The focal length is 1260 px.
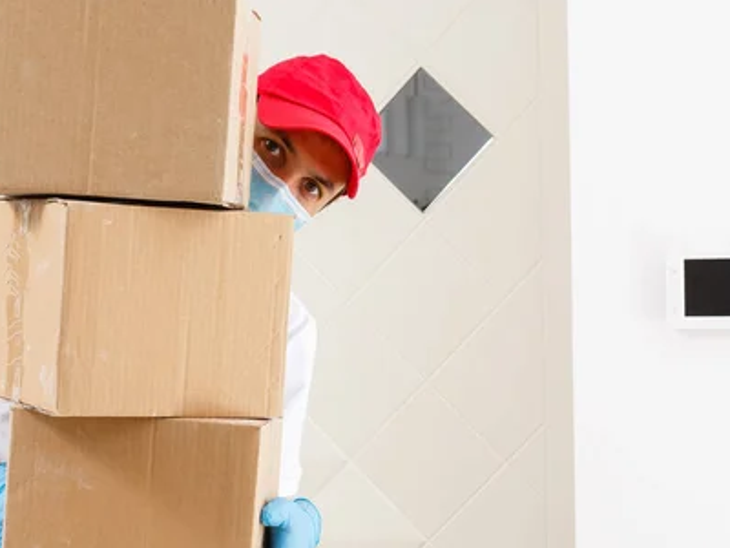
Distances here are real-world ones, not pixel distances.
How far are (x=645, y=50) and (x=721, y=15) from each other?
0.44 ft

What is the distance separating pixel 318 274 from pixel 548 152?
0.49 meters

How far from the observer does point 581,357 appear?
2153 millimetres

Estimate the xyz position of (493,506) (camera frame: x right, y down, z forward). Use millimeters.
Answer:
(238, 431, 2329)

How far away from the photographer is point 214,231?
1117mm

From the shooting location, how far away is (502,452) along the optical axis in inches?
91.6

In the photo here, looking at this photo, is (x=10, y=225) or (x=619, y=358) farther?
(x=619, y=358)

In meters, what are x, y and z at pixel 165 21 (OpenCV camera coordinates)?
(-0.17, -0.22, 1.10)

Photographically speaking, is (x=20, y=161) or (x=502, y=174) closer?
(x=20, y=161)

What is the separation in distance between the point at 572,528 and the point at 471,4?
98 centimetres

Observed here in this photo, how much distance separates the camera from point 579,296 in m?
2.16

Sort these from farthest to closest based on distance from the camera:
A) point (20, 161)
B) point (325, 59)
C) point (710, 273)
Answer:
point (710, 273) > point (325, 59) > point (20, 161)

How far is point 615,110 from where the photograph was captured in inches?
84.2

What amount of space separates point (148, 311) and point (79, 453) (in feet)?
0.52

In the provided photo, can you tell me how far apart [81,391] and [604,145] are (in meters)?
1.28

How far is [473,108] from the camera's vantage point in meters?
2.37

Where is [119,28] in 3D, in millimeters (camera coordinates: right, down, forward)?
(-216, -216, 1107)

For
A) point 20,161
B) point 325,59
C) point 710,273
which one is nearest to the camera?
point 20,161

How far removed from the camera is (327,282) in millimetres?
2425

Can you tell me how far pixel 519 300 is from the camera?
2325 mm

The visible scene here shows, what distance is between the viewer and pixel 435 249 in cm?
237

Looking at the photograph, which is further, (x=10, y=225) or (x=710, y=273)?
(x=710, y=273)

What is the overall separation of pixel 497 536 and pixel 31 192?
4.73 ft
